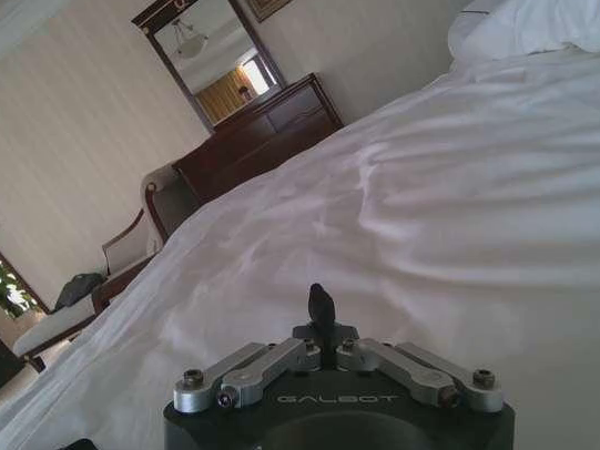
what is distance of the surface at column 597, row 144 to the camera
0.33 meters
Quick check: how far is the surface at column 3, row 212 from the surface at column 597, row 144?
4.51 meters
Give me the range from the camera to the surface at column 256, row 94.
3.28 meters
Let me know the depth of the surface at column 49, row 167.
3.66 meters
